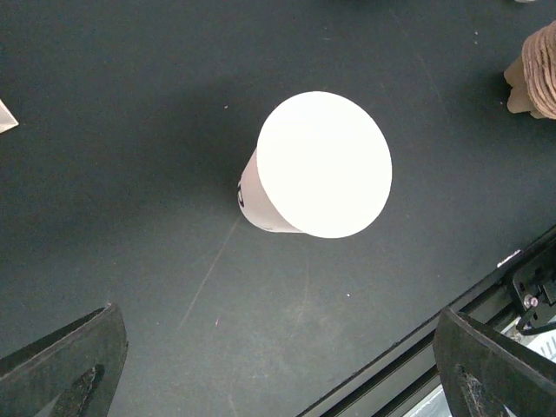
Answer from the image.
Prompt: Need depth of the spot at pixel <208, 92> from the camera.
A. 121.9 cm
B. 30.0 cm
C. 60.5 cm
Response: B

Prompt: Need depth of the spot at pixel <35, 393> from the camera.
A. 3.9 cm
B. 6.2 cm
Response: B

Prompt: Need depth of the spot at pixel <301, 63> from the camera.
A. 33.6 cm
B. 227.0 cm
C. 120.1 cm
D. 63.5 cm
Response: A

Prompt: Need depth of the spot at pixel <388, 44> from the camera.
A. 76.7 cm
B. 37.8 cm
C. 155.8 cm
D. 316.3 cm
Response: B

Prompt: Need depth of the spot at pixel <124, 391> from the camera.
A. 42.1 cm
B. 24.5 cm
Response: B

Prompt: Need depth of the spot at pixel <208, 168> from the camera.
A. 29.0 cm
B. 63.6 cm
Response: A

